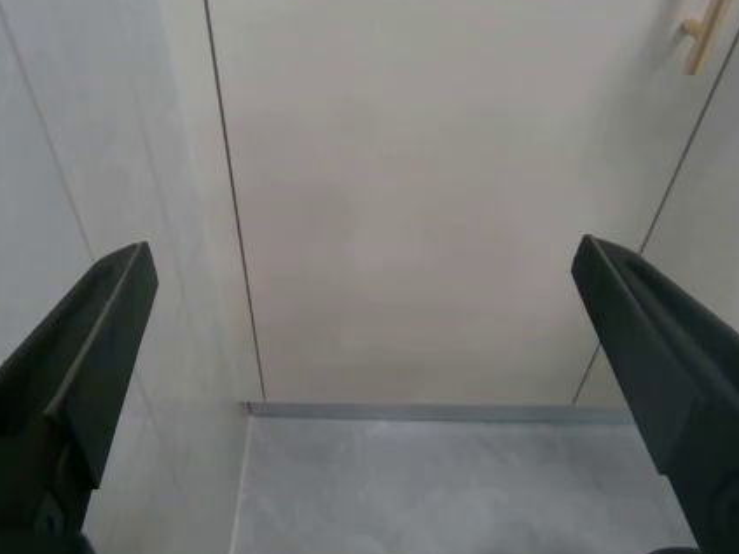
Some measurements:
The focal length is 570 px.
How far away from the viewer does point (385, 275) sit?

67.3 cm

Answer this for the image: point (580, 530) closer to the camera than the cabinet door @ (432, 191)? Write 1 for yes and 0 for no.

0

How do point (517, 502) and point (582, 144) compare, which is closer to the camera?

point (582, 144)

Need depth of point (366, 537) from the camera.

73.0 cm

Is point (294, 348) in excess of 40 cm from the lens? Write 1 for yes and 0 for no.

1

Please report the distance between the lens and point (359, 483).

77.4 cm

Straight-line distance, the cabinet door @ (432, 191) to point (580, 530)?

48.9 cm

